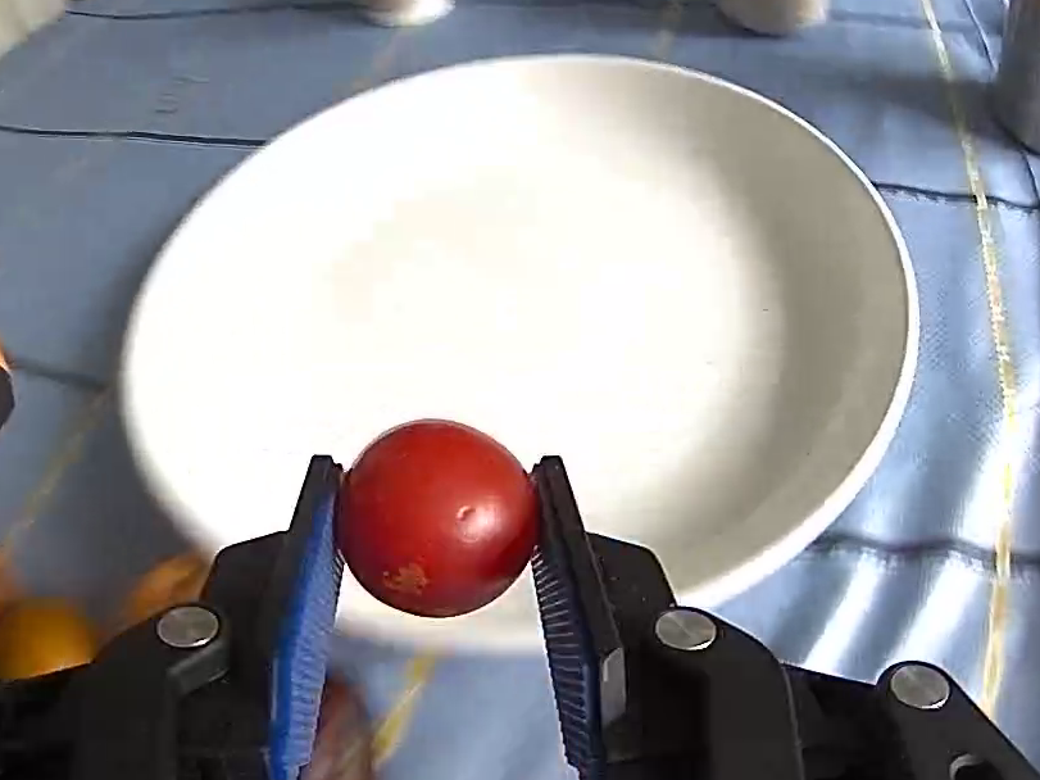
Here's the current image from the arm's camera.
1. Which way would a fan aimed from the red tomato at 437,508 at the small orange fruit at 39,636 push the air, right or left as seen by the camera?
Left
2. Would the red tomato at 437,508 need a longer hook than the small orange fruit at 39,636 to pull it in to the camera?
No
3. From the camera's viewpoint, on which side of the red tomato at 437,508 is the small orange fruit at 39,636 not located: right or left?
Right
